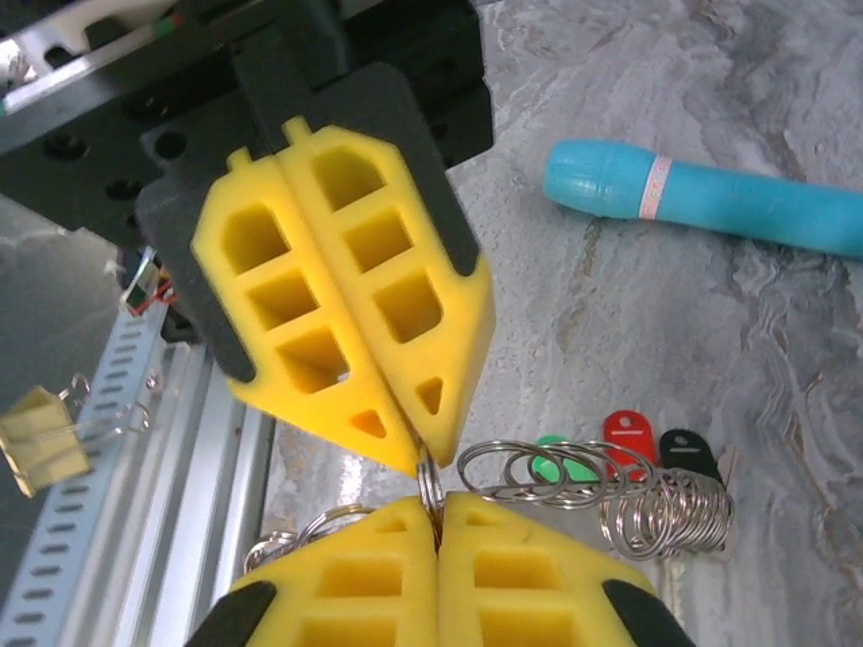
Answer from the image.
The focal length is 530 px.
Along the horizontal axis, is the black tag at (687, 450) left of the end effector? no
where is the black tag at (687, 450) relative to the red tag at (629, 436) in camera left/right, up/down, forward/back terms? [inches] 0.9 in right, 0.2 in down, 0.4 in back
